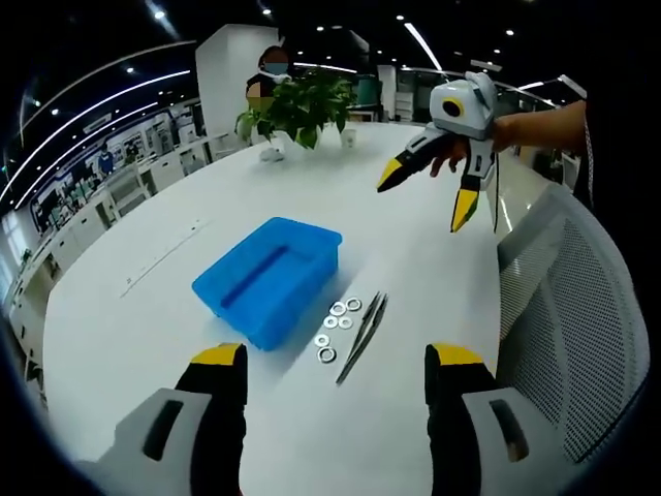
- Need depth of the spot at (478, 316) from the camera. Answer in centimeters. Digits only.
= 21.8
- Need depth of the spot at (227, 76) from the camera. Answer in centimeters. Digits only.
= 207.6
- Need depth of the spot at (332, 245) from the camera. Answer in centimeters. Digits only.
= 26.2
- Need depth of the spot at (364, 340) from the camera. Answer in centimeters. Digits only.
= 21.6
